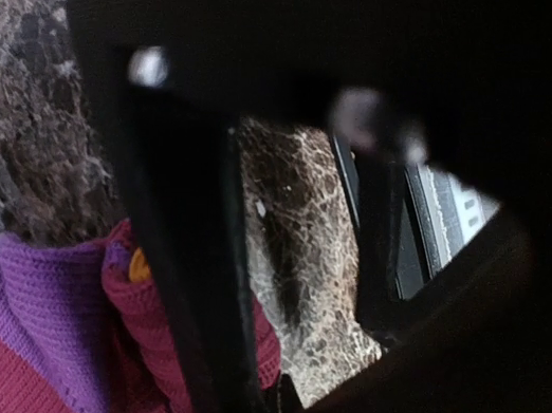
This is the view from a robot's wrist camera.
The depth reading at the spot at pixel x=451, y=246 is 18.3cm.
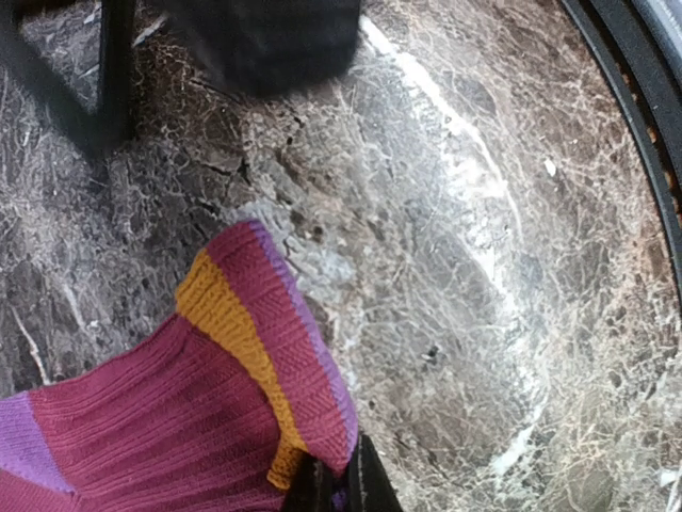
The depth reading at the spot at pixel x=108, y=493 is 9.6cm.
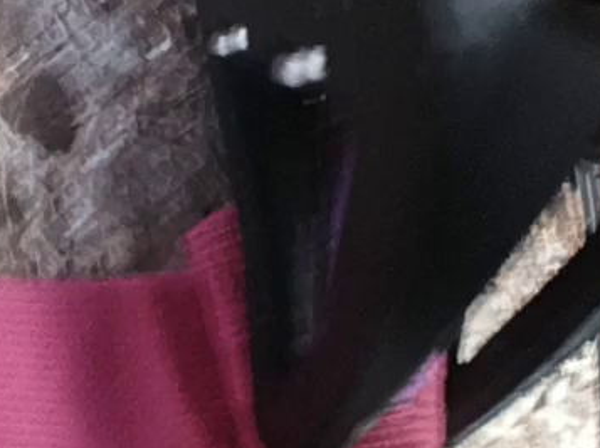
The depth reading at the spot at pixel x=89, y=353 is 9.1cm.
